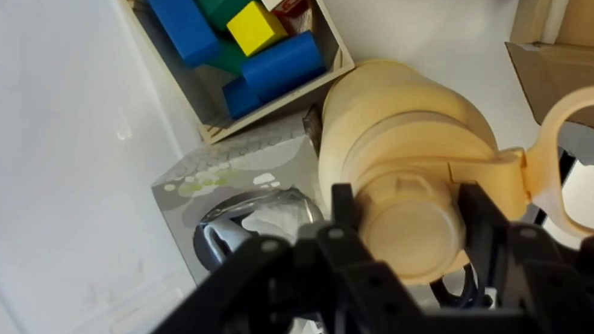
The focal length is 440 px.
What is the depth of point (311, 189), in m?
0.295
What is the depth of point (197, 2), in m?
0.346
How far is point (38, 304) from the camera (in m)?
0.347
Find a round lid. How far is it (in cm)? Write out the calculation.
Pixel: (412, 227)
Edges: (387, 174), (433, 280)
Size in pixels = √((433 − 387)² + (280 − 174)²) = 116 px
Real size ≈ 4.2 cm
Depth = focal length × real size ÷ size in pixels = 440 × 4.2 ÷ 116 = 15.9 cm
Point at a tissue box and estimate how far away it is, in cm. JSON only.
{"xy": [262, 162], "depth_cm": 29.1}
